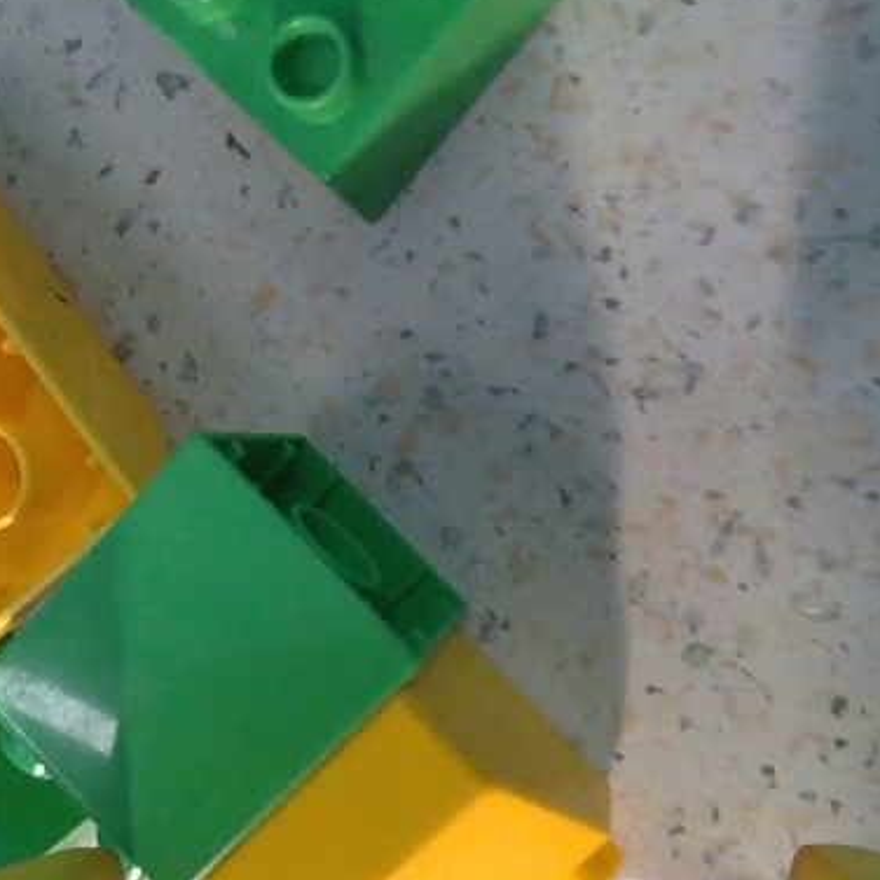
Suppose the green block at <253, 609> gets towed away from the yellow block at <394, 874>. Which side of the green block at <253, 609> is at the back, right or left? Right.
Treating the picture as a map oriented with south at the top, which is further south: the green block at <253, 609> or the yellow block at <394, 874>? The green block.
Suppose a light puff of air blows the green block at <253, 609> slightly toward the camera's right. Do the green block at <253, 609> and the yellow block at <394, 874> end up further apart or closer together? Closer together.
